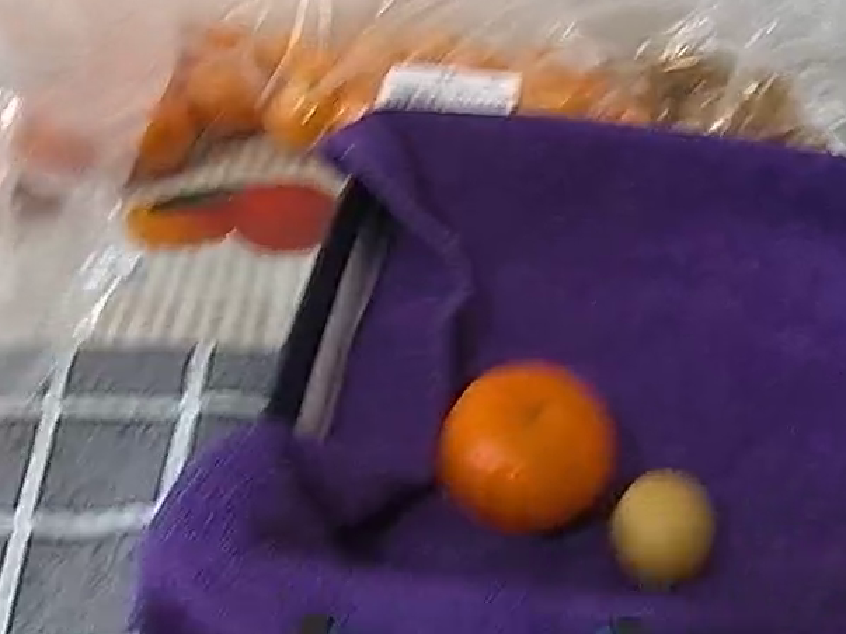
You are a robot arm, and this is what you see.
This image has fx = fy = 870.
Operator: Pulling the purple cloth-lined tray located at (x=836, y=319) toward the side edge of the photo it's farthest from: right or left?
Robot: left
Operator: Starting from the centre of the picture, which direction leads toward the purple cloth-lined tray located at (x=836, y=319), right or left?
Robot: right
